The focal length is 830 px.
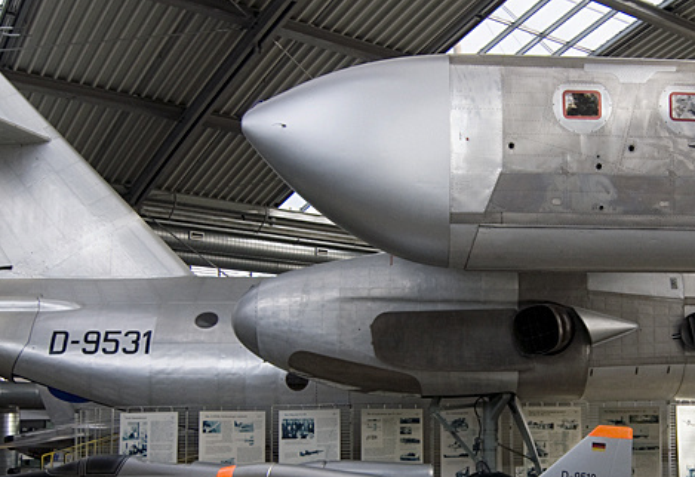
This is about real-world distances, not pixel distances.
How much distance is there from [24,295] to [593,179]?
8295 mm

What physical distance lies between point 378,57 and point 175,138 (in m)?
5.58

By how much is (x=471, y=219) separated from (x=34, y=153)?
765 cm

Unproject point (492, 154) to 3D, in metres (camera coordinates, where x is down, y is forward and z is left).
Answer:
(-0.74, 7.39, -1.30)

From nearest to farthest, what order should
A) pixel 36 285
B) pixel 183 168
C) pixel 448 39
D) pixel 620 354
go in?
pixel 620 354 < pixel 36 285 < pixel 448 39 < pixel 183 168

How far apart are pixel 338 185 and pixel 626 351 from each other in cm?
466

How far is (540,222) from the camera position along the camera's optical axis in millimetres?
7354

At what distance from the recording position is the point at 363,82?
7.73m

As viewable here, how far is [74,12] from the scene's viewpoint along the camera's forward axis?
17144mm

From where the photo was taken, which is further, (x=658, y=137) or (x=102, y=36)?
(x=102, y=36)

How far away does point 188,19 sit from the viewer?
17374 mm

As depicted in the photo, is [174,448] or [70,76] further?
[70,76]

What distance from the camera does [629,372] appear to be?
398 inches

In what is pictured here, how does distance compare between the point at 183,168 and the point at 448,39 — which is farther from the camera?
the point at 183,168

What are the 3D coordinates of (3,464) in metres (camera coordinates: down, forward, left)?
(7.71, 29.68, 11.34)

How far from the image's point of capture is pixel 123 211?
13.2 metres

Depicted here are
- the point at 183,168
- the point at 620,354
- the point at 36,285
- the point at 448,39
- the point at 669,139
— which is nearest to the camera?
the point at 669,139

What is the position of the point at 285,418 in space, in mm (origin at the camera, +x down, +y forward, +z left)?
(2756, 12798, 918)

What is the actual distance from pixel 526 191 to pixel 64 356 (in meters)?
7.50

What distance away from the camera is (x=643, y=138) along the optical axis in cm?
736

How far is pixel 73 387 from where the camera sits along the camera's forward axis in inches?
489

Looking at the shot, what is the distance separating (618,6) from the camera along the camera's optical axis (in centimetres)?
1635

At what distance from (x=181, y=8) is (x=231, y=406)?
7948mm
